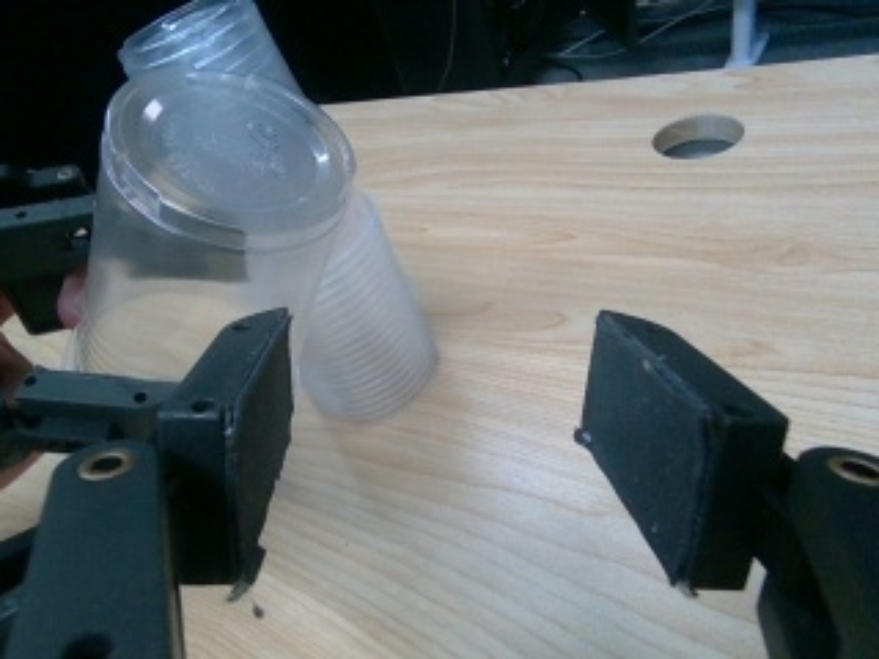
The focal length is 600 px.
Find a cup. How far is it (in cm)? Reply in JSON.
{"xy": [212, 37], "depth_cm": 19.1}
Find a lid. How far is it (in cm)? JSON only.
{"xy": [226, 152], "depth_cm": 12.3}
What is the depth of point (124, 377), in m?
0.141
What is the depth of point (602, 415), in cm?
9.8
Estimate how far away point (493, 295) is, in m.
0.328
